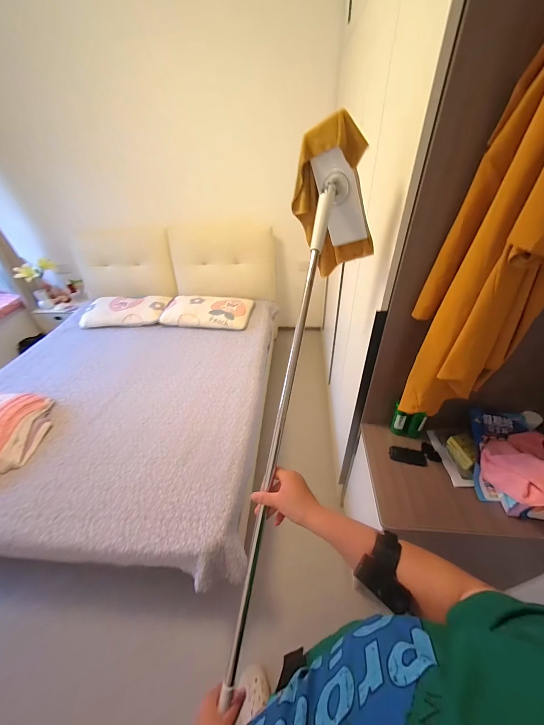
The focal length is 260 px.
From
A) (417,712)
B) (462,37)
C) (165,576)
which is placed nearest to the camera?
(417,712)

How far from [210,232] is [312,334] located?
129.9 centimetres

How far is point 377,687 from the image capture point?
8.67 inches

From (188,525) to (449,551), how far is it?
112.1 cm

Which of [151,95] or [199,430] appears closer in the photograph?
[199,430]

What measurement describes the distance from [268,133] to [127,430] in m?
2.321

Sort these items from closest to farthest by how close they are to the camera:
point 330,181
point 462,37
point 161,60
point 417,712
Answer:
point 417,712 → point 462,37 → point 330,181 → point 161,60

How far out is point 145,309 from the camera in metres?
2.167

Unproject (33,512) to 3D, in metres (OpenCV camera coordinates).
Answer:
(-0.966, 0.607, 1.098)

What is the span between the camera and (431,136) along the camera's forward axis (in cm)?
48.7

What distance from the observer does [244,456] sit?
49.72 inches

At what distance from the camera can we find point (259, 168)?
6.759ft

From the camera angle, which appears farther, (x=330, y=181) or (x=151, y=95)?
(x=151, y=95)

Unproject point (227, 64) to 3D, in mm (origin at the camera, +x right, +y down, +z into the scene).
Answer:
(-314, -2106, 1867)

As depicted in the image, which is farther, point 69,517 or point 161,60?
point 161,60

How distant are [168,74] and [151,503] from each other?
2698 mm

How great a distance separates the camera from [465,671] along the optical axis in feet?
0.655

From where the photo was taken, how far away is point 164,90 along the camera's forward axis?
188.9 cm

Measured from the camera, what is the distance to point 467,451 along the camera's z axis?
0.850 meters

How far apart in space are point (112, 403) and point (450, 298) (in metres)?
1.617

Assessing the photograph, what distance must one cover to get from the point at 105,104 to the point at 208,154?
0.708 metres

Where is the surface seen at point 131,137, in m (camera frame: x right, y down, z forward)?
(-1.016, -1.636, 1.940)

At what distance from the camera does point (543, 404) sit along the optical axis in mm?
959
